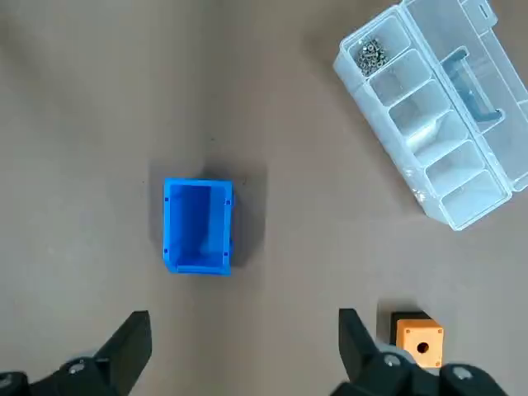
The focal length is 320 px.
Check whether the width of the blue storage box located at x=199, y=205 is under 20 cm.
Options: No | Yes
Yes
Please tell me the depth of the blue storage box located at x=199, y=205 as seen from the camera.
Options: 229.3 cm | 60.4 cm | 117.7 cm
60.4 cm
